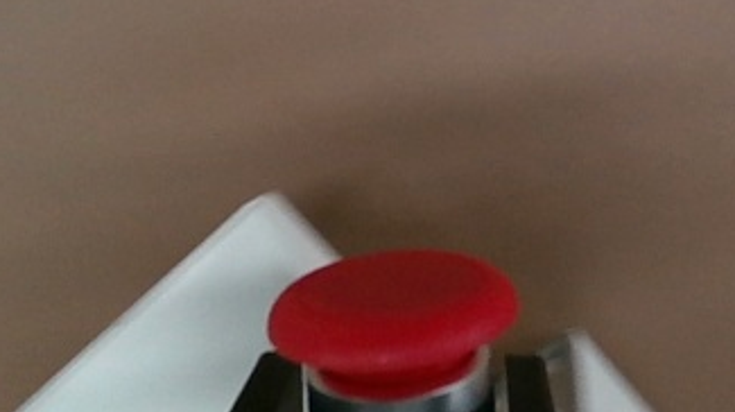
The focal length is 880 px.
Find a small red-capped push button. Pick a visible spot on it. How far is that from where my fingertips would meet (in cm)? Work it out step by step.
Where the fingertips would meet: pixel (407, 408), depth ~ 16.4 cm
Small red-capped push button: pixel (392, 324), depth ~ 13.1 cm
Forward = object depth - fingertip depth = 13.1 - 16.4 = -3.3 cm
Right of the fingertips ~ 0.0 cm
Down from the fingertips ~ -2.5 cm
Total distance = sqrt(forward**2 + right**2 + down**2) = sqrt((-3.3)**2 + 0.0**2 + (-2.5)**2) = 4.1 cm
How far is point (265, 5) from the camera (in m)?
0.453
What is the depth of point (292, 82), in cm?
45.9
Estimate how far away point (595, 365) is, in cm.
43.2
